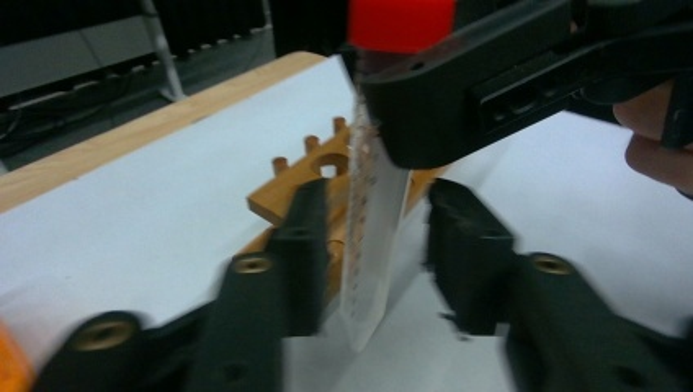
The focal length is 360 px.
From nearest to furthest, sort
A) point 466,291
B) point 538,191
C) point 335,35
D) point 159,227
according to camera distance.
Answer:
point 466,291, point 159,227, point 538,191, point 335,35

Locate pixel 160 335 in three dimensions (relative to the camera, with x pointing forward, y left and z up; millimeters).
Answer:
(67, 35, -26)

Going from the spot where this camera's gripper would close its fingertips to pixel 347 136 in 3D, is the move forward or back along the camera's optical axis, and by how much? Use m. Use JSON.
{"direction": "forward", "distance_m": 0.103}

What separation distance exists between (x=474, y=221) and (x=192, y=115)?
0.44 metres

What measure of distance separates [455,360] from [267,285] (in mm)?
172

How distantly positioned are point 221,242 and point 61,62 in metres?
1.59

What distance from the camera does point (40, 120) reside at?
1.58 metres

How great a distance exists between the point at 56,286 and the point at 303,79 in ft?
1.16

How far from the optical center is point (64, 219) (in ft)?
0.93

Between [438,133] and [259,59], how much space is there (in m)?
2.24

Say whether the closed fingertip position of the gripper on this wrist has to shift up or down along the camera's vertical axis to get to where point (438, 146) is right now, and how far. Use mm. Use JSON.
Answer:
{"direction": "up", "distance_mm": 18}

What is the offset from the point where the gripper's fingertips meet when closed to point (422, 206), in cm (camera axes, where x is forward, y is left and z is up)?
(18.1, -5.3, -0.1)

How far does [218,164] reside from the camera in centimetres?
33.7

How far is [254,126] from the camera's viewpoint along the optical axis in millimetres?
388

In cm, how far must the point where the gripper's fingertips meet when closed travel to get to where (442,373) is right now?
13.0

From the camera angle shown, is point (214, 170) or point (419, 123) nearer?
point (419, 123)

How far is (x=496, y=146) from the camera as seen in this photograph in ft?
1.18

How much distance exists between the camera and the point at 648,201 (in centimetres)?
30.0

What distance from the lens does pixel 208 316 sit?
0.06 m

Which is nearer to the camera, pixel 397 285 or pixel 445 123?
pixel 445 123

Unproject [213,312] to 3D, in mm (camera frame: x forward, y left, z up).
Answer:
(62, 23, -20)

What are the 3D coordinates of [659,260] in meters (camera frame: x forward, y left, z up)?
(0.254, -0.226, -0.046)

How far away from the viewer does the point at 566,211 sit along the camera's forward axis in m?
0.29

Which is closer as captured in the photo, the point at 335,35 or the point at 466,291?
the point at 466,291

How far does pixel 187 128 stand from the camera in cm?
38.5

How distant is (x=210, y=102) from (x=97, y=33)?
4.421ft

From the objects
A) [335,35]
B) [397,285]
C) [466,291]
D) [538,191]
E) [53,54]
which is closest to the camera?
[466,291]
